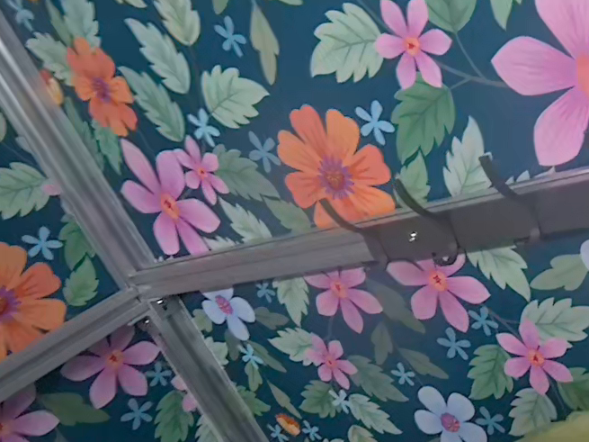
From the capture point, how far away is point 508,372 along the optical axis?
1.770ft

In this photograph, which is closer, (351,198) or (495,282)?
(495,282)

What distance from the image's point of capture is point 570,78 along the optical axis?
15.12 inches

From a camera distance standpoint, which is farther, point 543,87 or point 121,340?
point 121,340

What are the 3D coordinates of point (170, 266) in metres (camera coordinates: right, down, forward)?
(-0.128, 0.052, 0.777)

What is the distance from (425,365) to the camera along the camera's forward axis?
0.610 m

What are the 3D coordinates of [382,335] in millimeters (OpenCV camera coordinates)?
(90, 109, 633)

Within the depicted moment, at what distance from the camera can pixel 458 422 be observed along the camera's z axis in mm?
614

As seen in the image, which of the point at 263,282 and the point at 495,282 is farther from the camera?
the point at 263,282

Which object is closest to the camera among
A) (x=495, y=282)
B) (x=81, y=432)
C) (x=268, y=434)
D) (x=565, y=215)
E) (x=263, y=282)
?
(x=565, y=215)

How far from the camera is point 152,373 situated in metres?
0.850

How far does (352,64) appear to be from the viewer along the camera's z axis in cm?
50.5

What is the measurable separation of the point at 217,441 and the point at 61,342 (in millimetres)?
234

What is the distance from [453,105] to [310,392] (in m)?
0.423

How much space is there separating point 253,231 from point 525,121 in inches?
13.38

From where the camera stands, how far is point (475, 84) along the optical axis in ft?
1.432

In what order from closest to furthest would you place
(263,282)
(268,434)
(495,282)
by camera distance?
(495,282) < (263,282) < (268,434)

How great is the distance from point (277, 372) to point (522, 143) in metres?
0.463

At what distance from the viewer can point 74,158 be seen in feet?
2.640

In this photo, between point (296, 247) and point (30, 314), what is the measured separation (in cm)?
33.5

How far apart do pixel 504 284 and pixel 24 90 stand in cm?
54.3

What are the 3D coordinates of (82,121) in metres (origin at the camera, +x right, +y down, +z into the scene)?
(-0.204, -0.089, 0.781)

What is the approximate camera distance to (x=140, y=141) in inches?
28.84
